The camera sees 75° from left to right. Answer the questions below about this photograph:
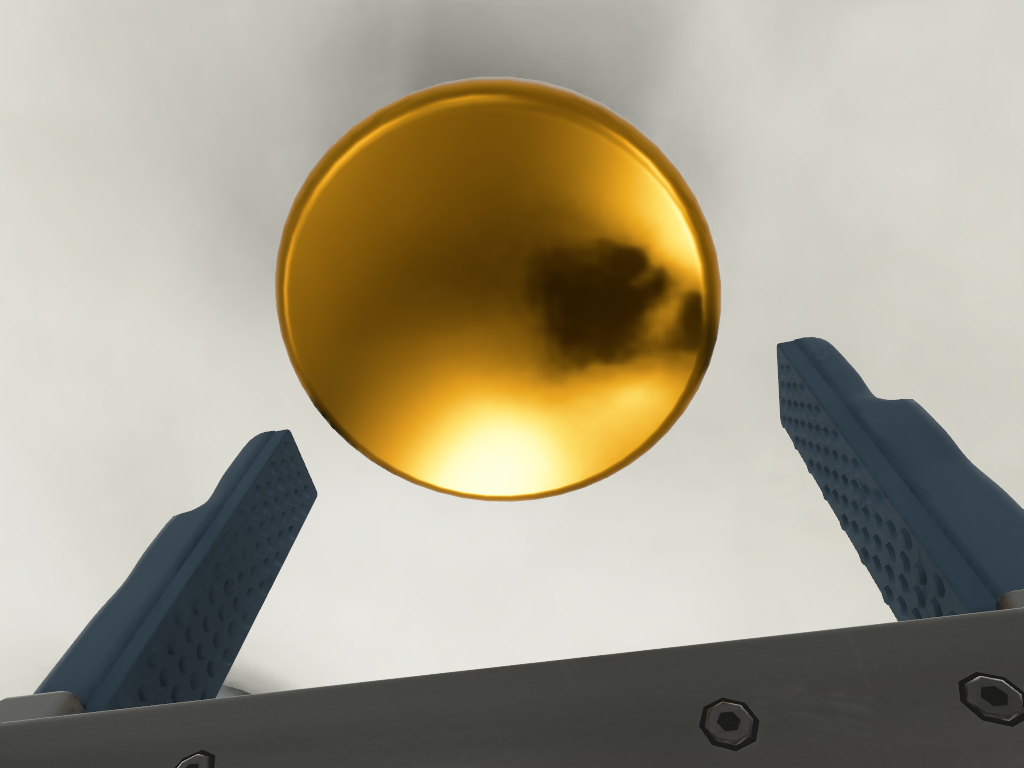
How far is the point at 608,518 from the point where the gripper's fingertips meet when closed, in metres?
0.113

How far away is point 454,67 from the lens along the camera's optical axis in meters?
0.184

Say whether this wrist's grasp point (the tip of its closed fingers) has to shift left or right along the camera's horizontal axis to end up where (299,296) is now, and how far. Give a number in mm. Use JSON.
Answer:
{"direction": "left", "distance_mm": 43}

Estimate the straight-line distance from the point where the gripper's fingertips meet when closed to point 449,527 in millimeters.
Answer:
119

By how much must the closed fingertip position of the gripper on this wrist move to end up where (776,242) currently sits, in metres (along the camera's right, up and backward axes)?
(0.076, 0.052, -0.048)

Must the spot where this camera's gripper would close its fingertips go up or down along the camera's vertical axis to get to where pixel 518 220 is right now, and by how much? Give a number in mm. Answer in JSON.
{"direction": "up", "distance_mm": 37}

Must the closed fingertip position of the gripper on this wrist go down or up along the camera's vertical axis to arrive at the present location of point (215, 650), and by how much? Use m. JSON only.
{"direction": "down", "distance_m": 0.037}

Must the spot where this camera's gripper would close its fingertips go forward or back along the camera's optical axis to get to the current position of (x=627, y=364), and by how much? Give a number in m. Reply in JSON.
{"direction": "back", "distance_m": 0.028}

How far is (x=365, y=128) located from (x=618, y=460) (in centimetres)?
7.8

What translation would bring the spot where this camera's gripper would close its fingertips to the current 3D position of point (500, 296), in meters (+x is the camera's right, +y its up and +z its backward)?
(-0.006, 0.025, 0.033)

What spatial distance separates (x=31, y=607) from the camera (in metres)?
0.293

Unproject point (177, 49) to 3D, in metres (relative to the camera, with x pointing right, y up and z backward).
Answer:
(-0.093, 0.093, -0.186)

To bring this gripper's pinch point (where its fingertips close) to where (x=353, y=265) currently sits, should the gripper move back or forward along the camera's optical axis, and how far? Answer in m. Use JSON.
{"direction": "back", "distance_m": 0.034}

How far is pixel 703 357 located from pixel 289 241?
7.8 cm

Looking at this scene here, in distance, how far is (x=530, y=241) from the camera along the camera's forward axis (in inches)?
4.58

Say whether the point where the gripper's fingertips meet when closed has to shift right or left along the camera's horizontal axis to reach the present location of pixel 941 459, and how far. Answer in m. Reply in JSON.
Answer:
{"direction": "right", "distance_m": 0.059}

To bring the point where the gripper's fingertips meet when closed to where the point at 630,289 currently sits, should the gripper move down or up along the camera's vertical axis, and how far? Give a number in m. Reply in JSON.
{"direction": "up", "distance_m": 0.026}

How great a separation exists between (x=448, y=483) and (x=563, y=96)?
78 millimetres

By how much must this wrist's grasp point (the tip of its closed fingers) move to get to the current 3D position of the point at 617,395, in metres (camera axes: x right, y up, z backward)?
(0.017, 0.007, 0.025)

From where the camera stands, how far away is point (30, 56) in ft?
0.618
